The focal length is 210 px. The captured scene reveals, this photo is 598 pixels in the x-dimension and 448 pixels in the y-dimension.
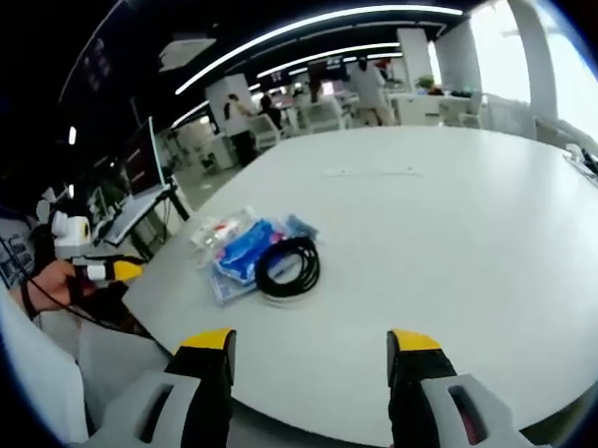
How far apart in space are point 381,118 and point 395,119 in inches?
10.45

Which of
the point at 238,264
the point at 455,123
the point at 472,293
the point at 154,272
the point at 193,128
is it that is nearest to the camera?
the point at 472,293

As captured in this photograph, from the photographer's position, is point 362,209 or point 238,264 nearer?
point 238,264

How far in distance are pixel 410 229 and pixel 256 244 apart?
28.1 cm

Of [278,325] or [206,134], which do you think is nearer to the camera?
[278,325]

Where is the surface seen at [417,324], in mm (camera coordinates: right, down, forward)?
(145, 122, 202)

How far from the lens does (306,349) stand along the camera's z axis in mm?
224

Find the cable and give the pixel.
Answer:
(288, 267)

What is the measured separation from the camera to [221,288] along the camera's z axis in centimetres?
32.8

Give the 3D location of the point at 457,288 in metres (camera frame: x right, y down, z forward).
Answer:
(0.217, 0.086, 0.215)

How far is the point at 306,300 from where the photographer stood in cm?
28.6

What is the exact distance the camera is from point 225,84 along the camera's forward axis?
4.23m

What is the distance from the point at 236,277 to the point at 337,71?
3.38 meters

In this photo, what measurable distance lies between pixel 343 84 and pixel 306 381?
346.1 cm

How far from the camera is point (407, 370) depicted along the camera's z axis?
0.06 meters

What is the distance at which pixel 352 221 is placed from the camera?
1.311ft

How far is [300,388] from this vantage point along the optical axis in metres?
0.18

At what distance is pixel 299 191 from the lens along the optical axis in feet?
1.89
